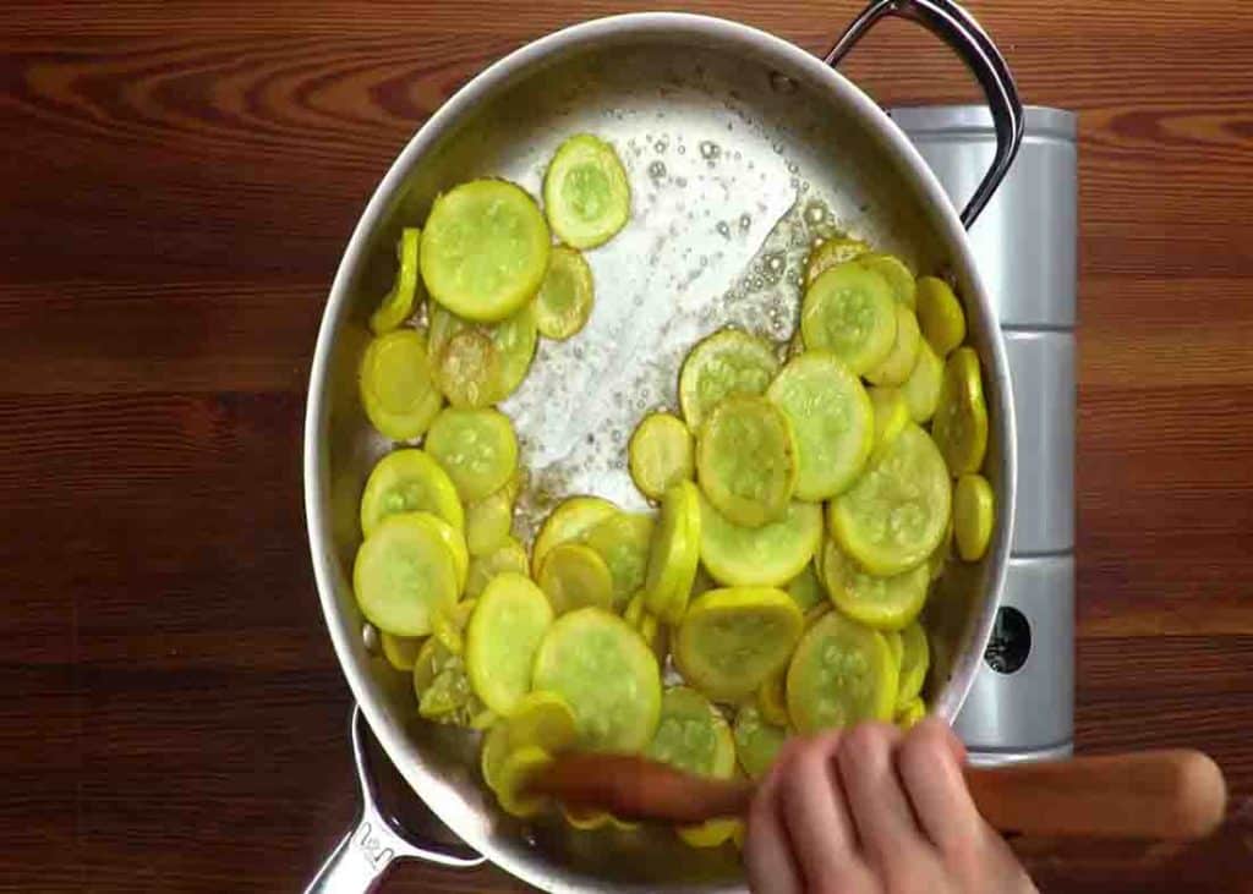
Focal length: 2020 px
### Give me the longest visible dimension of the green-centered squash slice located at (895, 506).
6.8 centimetres

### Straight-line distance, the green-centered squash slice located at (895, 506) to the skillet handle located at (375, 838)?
23.6 centimetres

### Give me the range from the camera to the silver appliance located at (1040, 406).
81.4 centimetres

